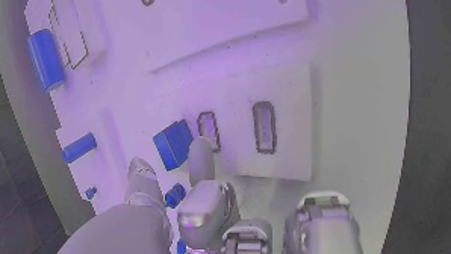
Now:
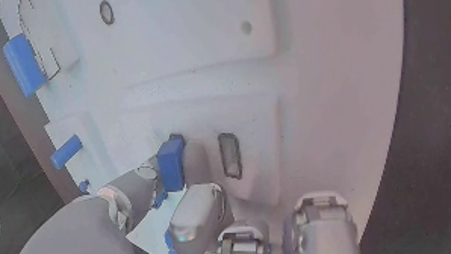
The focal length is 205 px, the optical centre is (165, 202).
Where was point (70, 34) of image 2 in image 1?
[101, 23]
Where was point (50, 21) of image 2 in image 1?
[84, 7]
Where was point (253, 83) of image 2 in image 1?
[286, 53]
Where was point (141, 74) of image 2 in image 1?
[175, 52]
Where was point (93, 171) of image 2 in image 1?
[103, 176]
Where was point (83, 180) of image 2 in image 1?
[91, 188]
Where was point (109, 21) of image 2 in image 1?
[149, 2]
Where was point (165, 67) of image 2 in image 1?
[202, 40]
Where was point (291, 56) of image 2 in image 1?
[319, 25]
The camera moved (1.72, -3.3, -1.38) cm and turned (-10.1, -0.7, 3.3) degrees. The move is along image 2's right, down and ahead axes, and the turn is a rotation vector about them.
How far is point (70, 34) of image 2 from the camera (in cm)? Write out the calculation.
In image 1: (101, 23)
Lens distortion: too large to triangulate
Estimated depth: about 13.9 cm
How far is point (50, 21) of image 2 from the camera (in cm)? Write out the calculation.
In image 1: (84, 7)
Lens distortion: too large to triangulate
Estimated depth: about 12.6 cm
